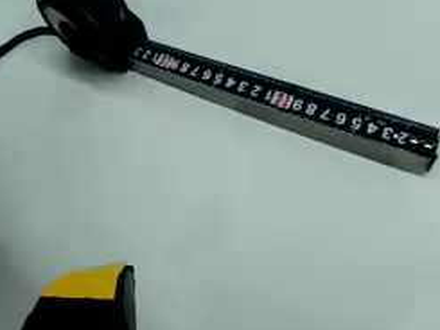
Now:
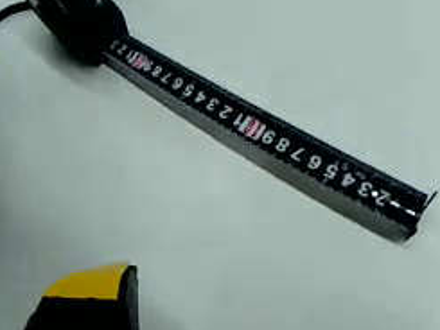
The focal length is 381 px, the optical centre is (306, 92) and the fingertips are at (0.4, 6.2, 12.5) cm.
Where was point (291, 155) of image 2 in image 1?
[320, 116]
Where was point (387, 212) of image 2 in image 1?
[408, 148]
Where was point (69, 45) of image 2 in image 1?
[93, 59]
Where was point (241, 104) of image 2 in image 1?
[268, 82]
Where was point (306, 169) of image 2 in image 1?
[334, 125]
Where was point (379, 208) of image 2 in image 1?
[402, 146]
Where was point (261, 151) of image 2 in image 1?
[293, 117]
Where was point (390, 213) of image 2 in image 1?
[411, 148]
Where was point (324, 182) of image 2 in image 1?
[351, 132]
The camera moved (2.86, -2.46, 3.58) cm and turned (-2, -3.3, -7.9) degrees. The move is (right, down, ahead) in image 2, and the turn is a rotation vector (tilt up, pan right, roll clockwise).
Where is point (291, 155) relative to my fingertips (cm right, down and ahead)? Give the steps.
In image 1: (320, 116)
Lens distortion: small
Without the rotation = (320, 116) rotated by (2, 3.3, 7.9) degrees = (339, 106)
Parallax in y = 106 - 155 = -49 px
Pixels from centre = 106 - 92 = 14 px
Depth = (focal length · move down - pixels from centre · move ahead) / parallax = (381 · (-2.46) - 14 · 3.58) / (-49) = (-937.26 - 50.12) / (-49) = -987.38 / (-49) = 20.2 cm
Right of the camera = (x - centre x) · depth / focal length = (291 - 306) · 20.2 / 381 = -0.8 cm
Down from the camera = (y - centre y) · depth / focal length = (155 - 92) · 20.2 / 381 = 3.3 cm
From the fingertips = (right, down, depth) - fingertips = (-0.8, 3.3, 20.2) - (0.4, 6.2, 12.5) = (-1.2, -2.9, 7.7) cm
If I closed now, would that point be between the fingertips? no
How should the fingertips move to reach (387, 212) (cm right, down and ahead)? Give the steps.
In image 1: (408, 148)
Lens distortion: small
Without the rotation = (408, 148) rotated by (2, 3.3, 7.9) degrees = (423, 150)
Parallax in y = 150 - 212 = -62 px
Pixels from centre = 150 - 92 = 58 px
Depth = (focal length · move down - pixels from centre · move ahead) / parallax = (381 · (-2.46) - 58 · 3.58) / (-62) = (-937.26 - 207.64) / (-62) = -1144.9 / (-62) = 18.5 cm
Right of the camera ≈ 4.1 cm
Down from the camera ≈ 6.1 cm
From the fingertips = (right, down, depth) - fingertips = (4.1, 6.1, 18.5) - (0.4, 6.2, 12.5) = (3.7, -0.1, 6.0) cm
If I closed now, would that point be between the fingertips? no
